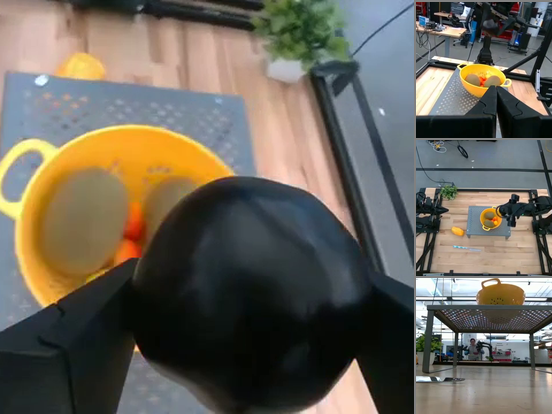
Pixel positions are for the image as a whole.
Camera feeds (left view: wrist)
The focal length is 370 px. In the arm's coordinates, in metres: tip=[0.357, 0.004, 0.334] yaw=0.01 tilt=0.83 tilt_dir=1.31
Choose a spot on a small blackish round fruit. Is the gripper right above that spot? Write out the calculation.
Small blackish round fruit: pixel (247, 292)
Spot straight below the gripper: (248, 272)
Error right in the image ≈ -0.012 m
Error up in the image ≈ -0.012 m
Image right, in the arm's axes = (cos(yaw), sin(yaw)) = (cos(0.01), sin(0.01)) = (1.000, 0.010)
Image up, in the arm's axes = (-sin(yaw), cos(yaw)) = (-0.010, 1.000)
Move = error right × image right + error up × image up = -0.012 × (1.000, 0.010) + (-0.012) × (-0.010, 1.000) = (-0.012, -0.012) m
Goal = tip + move = (0.357, 0.004) + (-0.012, -0.012) = (0.345, -0.008) m
Length of the move = √((-0.012)² + (-0.012)²) = 0.017 m
Lined up (within 0.02 m)? 0.017 < 0.02, so yes
